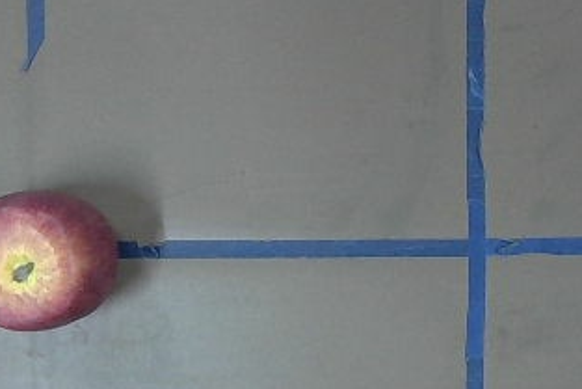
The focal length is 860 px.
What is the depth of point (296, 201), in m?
0.482
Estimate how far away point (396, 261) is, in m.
0.483
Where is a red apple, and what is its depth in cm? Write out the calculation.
Pixel: (36, 259)
Edges: (38, 192), (38, 330)
Apparent size = 330 - 192 = 138 px
True size ≈ 7.0 cm
Depth = focal length × true size / apparent size = 860 × 7.0 / 138 = 43.6 cm
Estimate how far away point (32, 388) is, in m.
0.495
